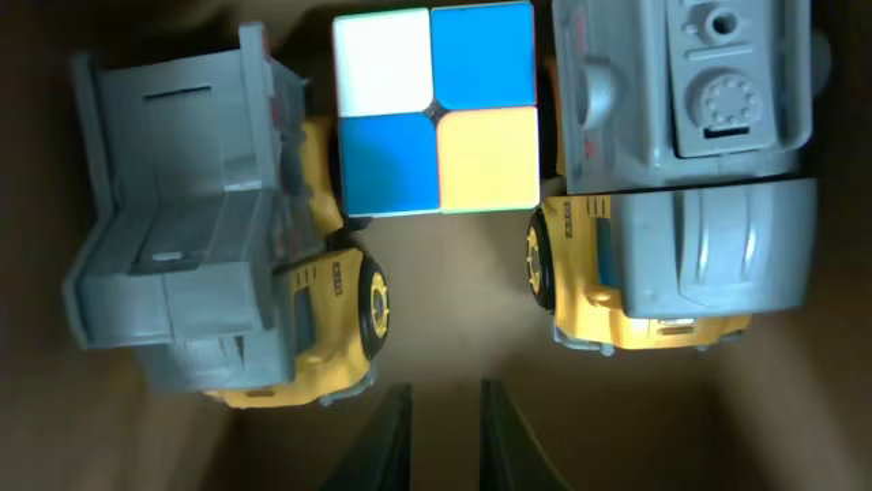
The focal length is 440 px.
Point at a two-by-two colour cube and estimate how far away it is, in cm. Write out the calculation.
Pixel: (433, 66)
Endpoints: (339, 116), (535, 104)
Size in the image = √((535 − 339)² + (116 − 104)²) = 196 px
Real size ≈ 4.9 cm
Distance from the camera = focal length × real size ÷ size in the image = 440 × 4.9 ÷ 196 = 11.0 cm
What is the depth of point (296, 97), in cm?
11.8
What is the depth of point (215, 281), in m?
0.094
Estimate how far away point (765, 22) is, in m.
0.085
